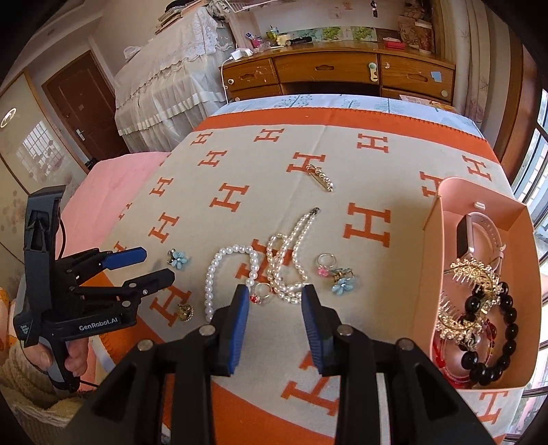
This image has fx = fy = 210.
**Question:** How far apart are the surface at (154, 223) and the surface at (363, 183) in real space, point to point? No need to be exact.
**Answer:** The estimated distance from the surface at (363, 183) to the surface at (154, 223) is 29 cm.

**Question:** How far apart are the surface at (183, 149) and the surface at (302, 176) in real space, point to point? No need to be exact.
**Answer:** The estimated distance from the surface at (302, 176) to the surface at (183, 149) is 30 cm.

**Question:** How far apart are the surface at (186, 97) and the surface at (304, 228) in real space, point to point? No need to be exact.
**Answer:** The estimated distance from the surface at (304, 228) to the surface at (186, 97) is 131 cm.

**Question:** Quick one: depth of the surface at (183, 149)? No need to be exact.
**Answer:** The camera sees the surface at (183, 149) at a depth of 40 cm.

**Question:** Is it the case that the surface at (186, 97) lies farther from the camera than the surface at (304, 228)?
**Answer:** Yes

